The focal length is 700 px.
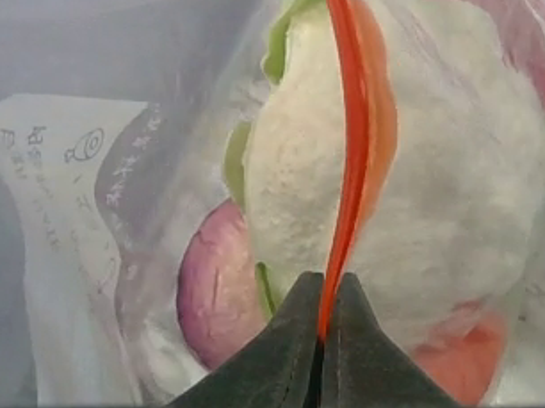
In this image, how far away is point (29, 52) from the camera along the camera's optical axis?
0.465 metres

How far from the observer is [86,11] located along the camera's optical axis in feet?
1.543

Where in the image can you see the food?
(382, 186)

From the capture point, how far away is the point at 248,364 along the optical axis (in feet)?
0.311

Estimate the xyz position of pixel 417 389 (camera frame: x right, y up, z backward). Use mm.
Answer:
(18, -22, -83)

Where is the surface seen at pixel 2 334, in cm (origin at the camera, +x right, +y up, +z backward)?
(-19.2, -9.3, -52.8)

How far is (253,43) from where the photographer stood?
1.539 feet

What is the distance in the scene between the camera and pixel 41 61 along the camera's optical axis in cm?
46.7

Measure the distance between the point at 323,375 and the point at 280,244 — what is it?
0.328 ft

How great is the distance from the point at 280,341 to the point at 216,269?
14.2 centimetres

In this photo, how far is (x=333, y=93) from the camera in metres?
0.189

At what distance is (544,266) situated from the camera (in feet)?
1.067

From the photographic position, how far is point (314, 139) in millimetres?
187

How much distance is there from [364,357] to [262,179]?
0.332 ft
